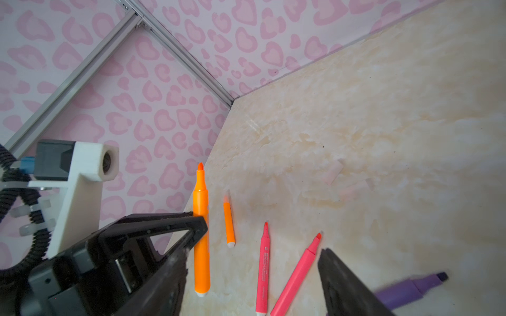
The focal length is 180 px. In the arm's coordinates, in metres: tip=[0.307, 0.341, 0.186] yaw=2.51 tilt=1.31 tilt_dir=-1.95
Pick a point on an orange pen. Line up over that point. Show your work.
Orange pen: pixel (201, 194)
Going straight down, the gripper lands at: (360, 295)
Error right in the image ~ -0.072 m
Error up in the image ~ 0.069 m
Image right, in the arm's axes = (cos(yaw), sin(yaw)) = (cos(2.51), sin(2.51)) = (-0.807, 0.590)
Image up, in the arm's axes = (-sin(yaw), cos(yaw)) = (-0.590, -0.807)
Move = error right * image right + error up * image up = -0.072 * (-0.807, 0.590) + 0.069 * (-0.590, -0.807) = (0.017, -0.098) m
New position = tip + move = (0.307, 0.341) + (0.017, -0.098) = (0.324, 0.243) m
Length of the move = sqrt(0.017**2 + (-0.098)**2) = 0.099 m
Lined up before the move (within 0.02 m)? 0.099 >= 0.02, so no
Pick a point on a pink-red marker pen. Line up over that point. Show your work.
Pink-red marker pen: pixel (262, 287)
Going straight down, the gripper lands at: (360, 295)
Error right in the image ~ -0.126 m
Error up in the image ~ 0.018 m
Image right, in the arm's axes = (cos(yaw), sin(yaw)) = (cos(2.51), sin(2.51)) = (-0.807, 0.590)
Image up, in the arm's axes = (-sin(yaw), cos(yaw)) = (-0.590, -0.807)
Move = error right * image right + error up * image up = -0.126 * (-0.807, 0.590) + 0.018 * (-0.590, -0.807) = (0.091, -0.089) m
New position = tip + move = (0.307, 0.341) + (0.091, -0.089) = (0.398, 0.252) m
Length of the move = sqrt(0.091**2 + (-0.089)**2) = 0.127 m
Lined up before the move (within 0.02 m)? 0.127 >= 0.02, so no
